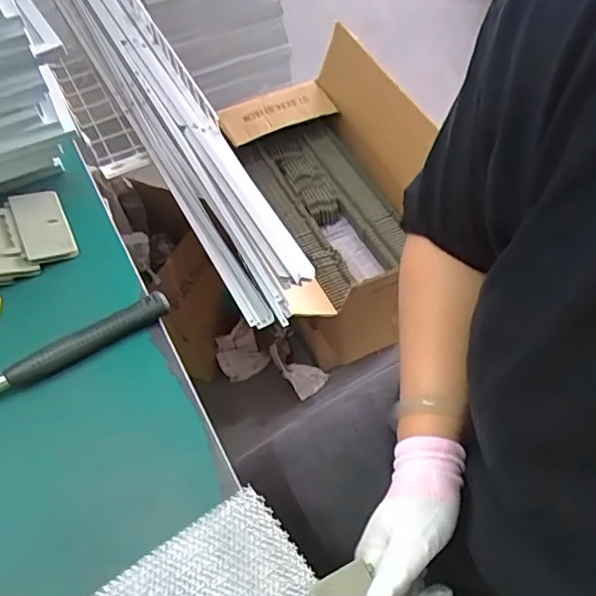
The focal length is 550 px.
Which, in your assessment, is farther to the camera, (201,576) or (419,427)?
(419,427)

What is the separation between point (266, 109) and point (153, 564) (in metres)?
1.064

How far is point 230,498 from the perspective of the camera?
0.375m

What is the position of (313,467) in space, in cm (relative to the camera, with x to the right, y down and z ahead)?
(1.6, 17.2, 53.8)

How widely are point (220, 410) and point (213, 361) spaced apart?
0.401 ft

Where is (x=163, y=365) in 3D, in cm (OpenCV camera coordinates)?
(-10.8, 5.8, 46.1)

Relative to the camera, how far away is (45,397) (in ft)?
1.474

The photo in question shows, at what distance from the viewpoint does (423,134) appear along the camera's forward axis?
117.2 centimetres

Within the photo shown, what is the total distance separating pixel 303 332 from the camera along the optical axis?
126.3 centimetres

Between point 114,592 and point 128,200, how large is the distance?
103.4 centimetres

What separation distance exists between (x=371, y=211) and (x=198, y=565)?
3.016 feet

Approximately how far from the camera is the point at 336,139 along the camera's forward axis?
1205 millimetres

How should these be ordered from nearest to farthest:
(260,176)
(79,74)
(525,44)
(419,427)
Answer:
(525,44)
(419,427)
(79,74)
(260,176)

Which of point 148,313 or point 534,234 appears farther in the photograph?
point 148,313

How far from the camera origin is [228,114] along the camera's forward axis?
3.986ft

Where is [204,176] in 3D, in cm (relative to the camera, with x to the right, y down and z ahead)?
(-13.0, -16.7, 85.8)

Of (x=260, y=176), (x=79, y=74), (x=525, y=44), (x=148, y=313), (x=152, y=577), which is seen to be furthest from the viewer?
(x=260, y=176)

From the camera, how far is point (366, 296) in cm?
89.1

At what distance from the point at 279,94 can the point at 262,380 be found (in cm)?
63.2

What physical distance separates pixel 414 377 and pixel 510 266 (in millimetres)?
157

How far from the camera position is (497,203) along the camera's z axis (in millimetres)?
307

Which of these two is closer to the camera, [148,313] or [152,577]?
[152,577]

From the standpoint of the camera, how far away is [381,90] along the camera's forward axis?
1149mm
